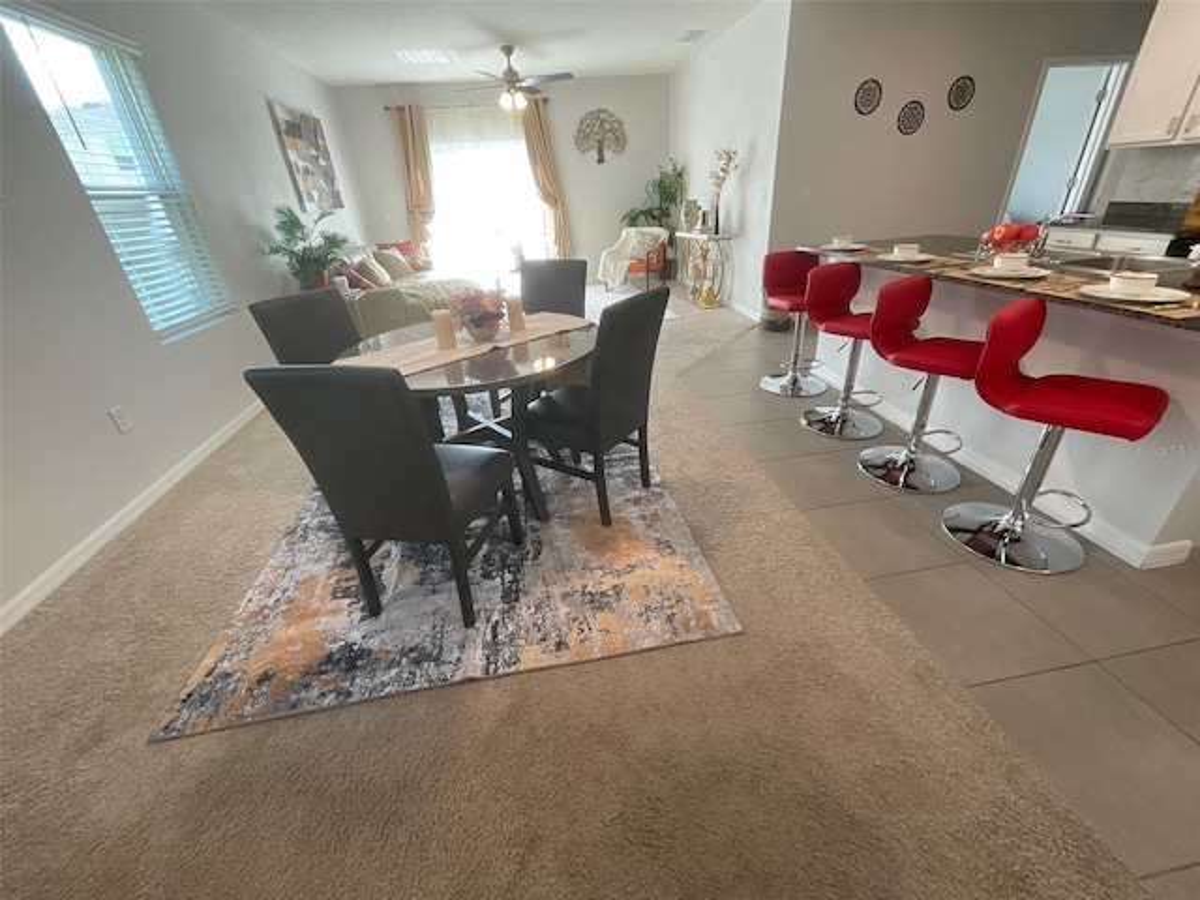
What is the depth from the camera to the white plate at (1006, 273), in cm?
176.3
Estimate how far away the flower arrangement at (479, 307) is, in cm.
195.5
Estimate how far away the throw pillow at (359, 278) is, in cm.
428.9
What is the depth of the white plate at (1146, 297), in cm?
138.8
